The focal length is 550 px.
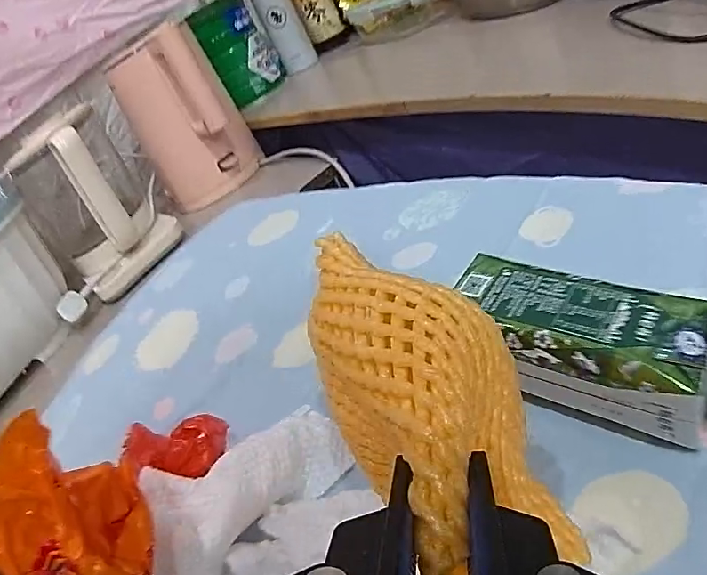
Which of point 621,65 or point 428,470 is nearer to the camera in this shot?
point 428,470

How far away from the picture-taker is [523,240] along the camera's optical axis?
1.057ft

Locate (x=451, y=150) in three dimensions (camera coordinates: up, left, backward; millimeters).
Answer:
(143, -98, -555)

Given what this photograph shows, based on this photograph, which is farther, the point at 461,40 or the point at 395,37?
the point at 395,37

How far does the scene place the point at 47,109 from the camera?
28.92 inches

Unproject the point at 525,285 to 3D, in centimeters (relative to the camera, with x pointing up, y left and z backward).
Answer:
(0.1, -7.3, -22.6)

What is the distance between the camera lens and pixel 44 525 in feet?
0.504

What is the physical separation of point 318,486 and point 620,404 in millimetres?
145

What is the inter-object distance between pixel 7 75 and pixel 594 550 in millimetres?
895

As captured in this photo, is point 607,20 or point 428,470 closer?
point 428,470

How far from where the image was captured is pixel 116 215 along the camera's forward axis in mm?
610

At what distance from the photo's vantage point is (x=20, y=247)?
1.848 ft

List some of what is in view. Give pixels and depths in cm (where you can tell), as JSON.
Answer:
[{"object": "green drink carton", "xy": [608, 346], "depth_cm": 18.6}, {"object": "yellow foam fruit net", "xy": [421, 373]}]

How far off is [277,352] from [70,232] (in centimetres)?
54.8

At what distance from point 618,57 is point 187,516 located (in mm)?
493

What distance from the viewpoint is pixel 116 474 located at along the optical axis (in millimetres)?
189

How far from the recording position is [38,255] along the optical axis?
0.594 meters

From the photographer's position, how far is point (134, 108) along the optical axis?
2.177 feet
